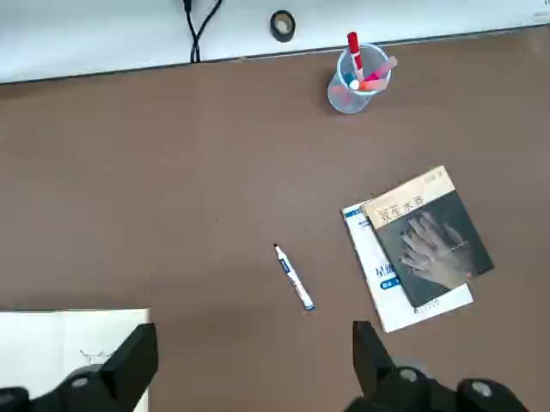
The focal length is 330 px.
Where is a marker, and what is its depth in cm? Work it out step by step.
Location: (308, 304)
Opposite edges: (275, 243), (311, 309)
Size in pixels = √((311 - 275)² + (309 - 243)²) = 75 px
Real size ≈ 13.7 cm
Distance from the camera = focal length · real size / size in pixels = 330 · 13.7 / 75 = 60.3 cm
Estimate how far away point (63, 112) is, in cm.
63.2
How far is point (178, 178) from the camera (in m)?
0.62
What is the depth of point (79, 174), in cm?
62.3
